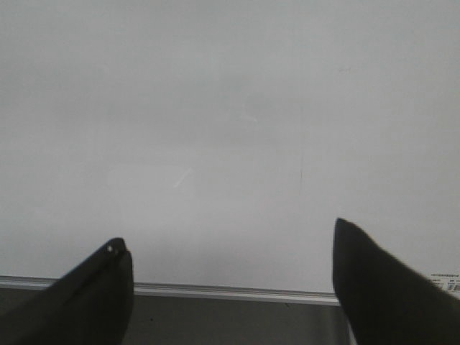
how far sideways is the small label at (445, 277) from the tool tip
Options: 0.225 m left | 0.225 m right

0.225 m right

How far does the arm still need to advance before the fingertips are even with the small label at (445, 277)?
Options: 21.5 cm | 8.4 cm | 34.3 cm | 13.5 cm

21.5 cm

